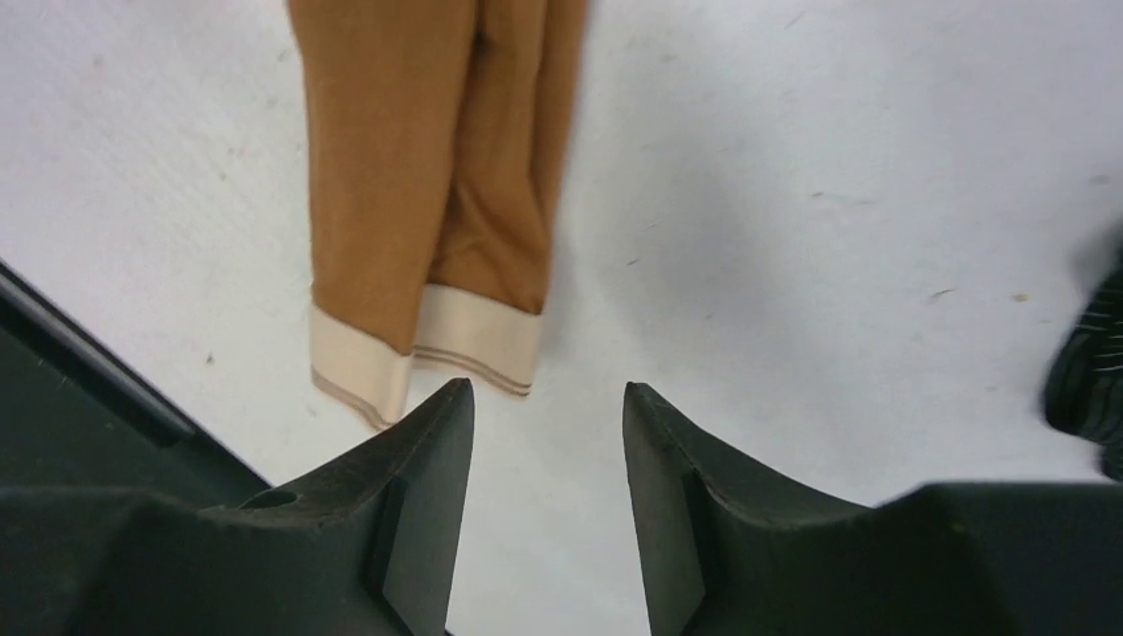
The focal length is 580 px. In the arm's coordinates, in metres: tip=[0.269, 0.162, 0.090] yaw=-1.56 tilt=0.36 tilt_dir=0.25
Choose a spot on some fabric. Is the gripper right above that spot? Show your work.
Fabric: at (442, 76)
Spot straight below the gripper: (567, 259)
Error right in the image ≈ -0.037 m
Error up in the image ≈ 0.067 m
Image right, in the arm's axes = (cos(yaw), sin(yaw)) = (cos(-1.56), sin(-1.56)) = (0.011, -1.000)
Image up, in the arm's axes = (-sin(yaw), cos(yaw)) = (1.000, 0.011)
Move = error right × image right + error up × image up = -0.037 × (0.011, -1.000) + 0.067 × (1.000, 0.011) = (0.067, 0.038) m
Goal = tip + move = (0.269, 0.162) + (0.067, 0.038) = (0.336, 0.200) m
Distance to move = √(0.067² + 0.038²) = 0.077 m
Lined up (within 0.02 m)? 0.077 ≥ 0.02, so no
